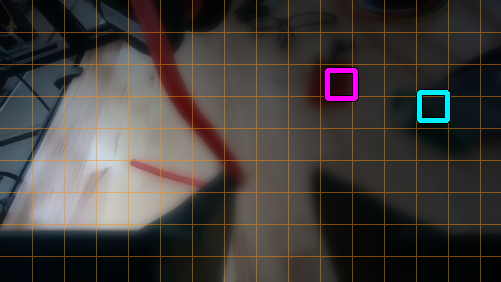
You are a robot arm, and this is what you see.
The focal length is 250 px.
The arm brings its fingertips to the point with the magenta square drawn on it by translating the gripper 3.7 inches right, 0.4 inches up and 7.8 inches forward.
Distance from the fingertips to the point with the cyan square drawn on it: 7.7 inches.
